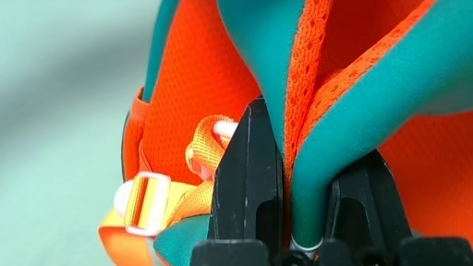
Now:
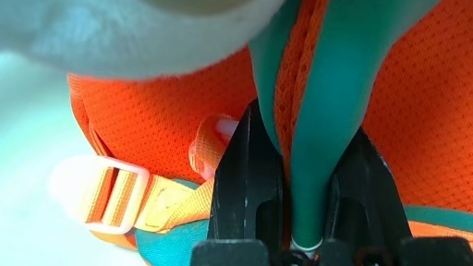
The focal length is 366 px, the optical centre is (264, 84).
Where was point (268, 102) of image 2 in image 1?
on the gripper
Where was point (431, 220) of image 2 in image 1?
out of view
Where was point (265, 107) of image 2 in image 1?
on the gripper
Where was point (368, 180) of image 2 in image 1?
on the gripper
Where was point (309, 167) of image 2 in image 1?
moved
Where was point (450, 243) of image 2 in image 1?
on the gripper
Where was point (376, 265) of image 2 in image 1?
on the gripper
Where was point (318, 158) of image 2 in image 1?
moved
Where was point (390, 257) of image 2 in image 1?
on the gripper
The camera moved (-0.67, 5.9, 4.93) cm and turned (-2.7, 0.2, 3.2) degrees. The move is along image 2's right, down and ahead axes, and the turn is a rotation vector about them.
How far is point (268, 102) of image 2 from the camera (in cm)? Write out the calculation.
Match in image 1: it moves with the camera, so can't triangulate
Depth by eye ≈ 8.6 cm
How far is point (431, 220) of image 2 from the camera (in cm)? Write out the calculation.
Match in image 1: out of view, so can't triangulate
Depth by eye ≈ 12.9 cm
